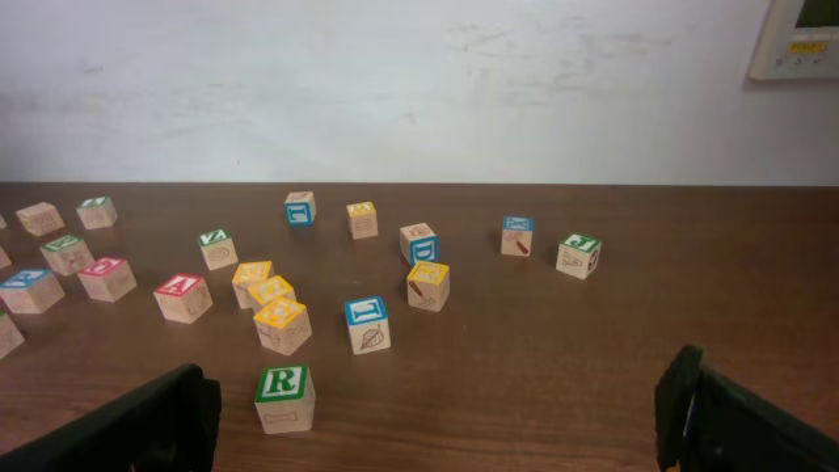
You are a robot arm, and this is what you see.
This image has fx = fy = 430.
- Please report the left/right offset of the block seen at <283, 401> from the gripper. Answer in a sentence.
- In the left-right direction, the block seen at <283, 401> is displaced from the claw by 8.4 centimetres left.
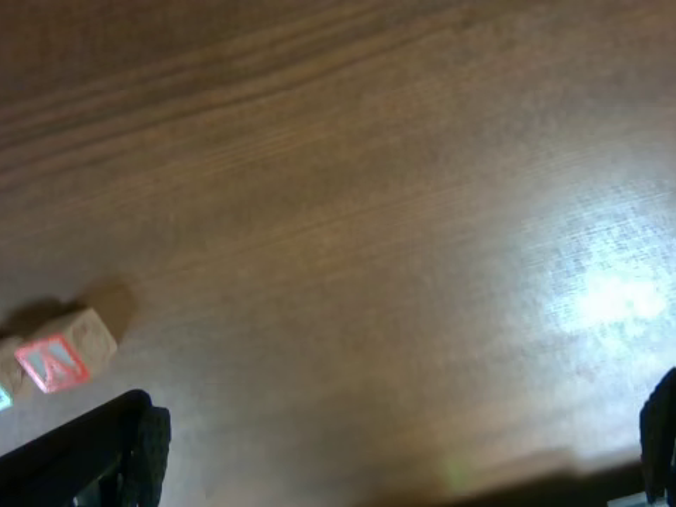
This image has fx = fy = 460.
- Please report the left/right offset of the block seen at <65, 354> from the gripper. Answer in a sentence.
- In the left-right direction, the block seen at <65, 354> is displaced from the claw by 16.9 centimetres left.
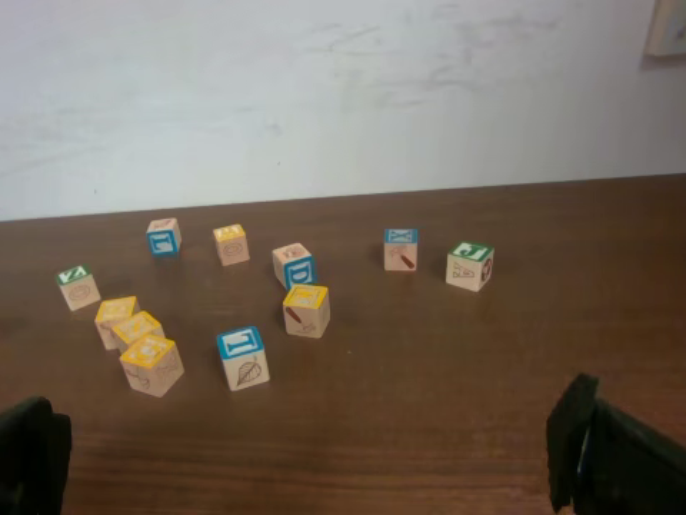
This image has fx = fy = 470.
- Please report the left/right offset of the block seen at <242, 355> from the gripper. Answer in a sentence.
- In the left-right direction, the block seen at <242, 355> is displaced from the claw by 3.1 centimetres left.
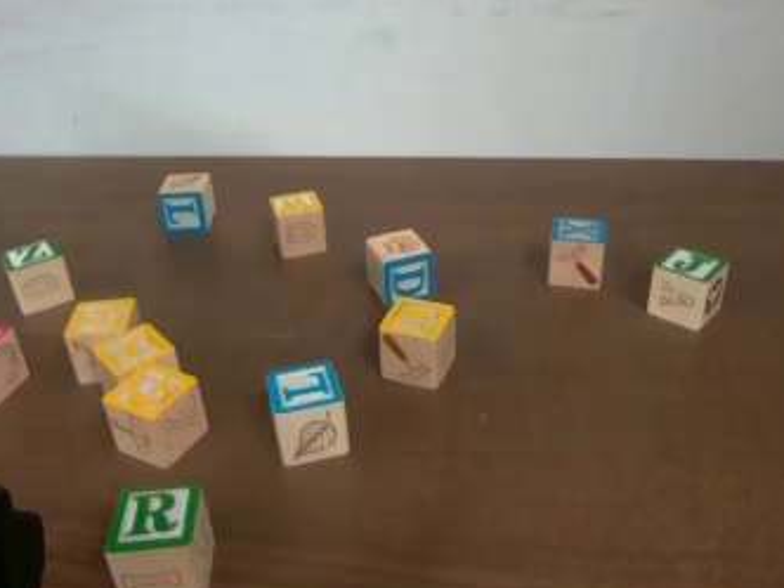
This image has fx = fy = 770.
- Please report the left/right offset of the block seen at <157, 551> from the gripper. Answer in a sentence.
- In the left-right direction, the block seen at <157, 551> is displaced from the claw by 8.4 centimetres left.
